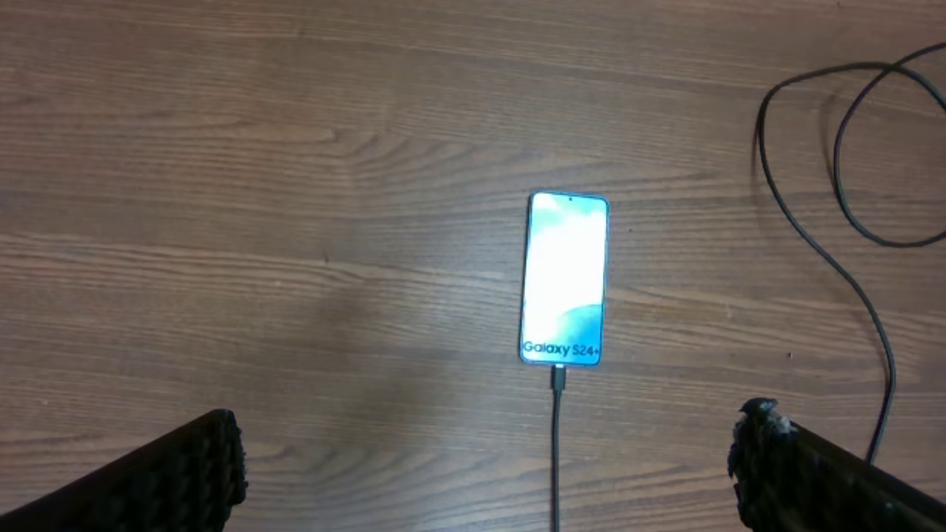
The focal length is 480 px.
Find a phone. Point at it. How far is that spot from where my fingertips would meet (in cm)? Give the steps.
Where the fingertips would meet: at (469, 437), depth ≈ 9.5 cm
Phone: at (566, 241), depth ≈ 44.8 cm
Forward = object depth − fingertip depth = 44.8 − 9.5 = 35.3 cm
Right of the fingertips ≈ 8.7 cm
Down from the fingertips ≈ -5.8 cm
Straight-line distance = √(forward² + right² + down²) = √(35.3² + 8.7² + (-5.8)²) = 36.8 cm
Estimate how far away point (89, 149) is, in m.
0.422
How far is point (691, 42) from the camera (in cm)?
49.2
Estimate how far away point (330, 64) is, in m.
0.451
